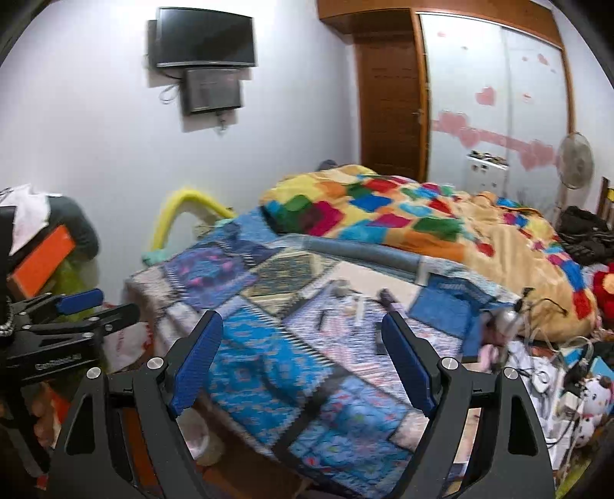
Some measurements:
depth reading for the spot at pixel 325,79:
1.9 metres
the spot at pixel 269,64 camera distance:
1.3 metres
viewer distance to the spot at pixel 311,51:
1.6 metres
